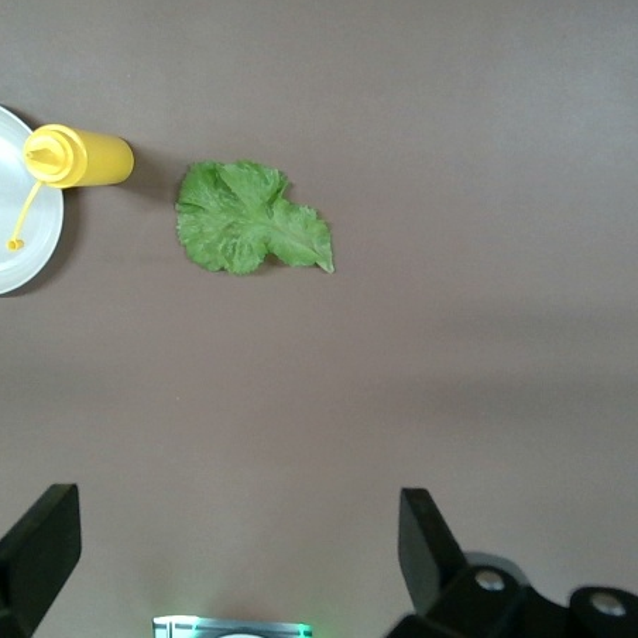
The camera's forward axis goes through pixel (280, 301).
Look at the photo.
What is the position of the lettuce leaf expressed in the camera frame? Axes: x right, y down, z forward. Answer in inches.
[-1.2, -3.1, 21.4]
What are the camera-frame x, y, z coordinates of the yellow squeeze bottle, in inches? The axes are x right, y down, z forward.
[-6.0, -4.3, 16.3]
